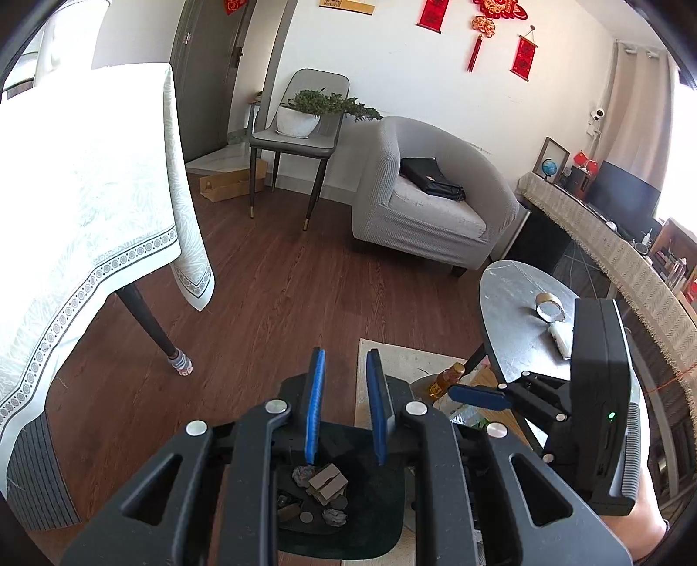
- Guess how far point (159, 161) is from the lens. Tell me briefly.
- The distance from the camera to point (159, 161) is 25.1 cm.
- What distance separates point (374, 125) from the camera? Tell me briefly.
- Looking through the camera, point (374, 125) is about 134.7 cm away.
- what is distance between point (159, 161) and point (431, 251)
Tell me briefly.
- The distance from point (159, 161) to point (431, 251) is 112.5 cm.
- Between point (436, 112) and point (332, 415), what's closest to the camera? Tell me briefly.
- Between point (436, 112) and point (332, 415), the one closer to the camera is point (332, 415).
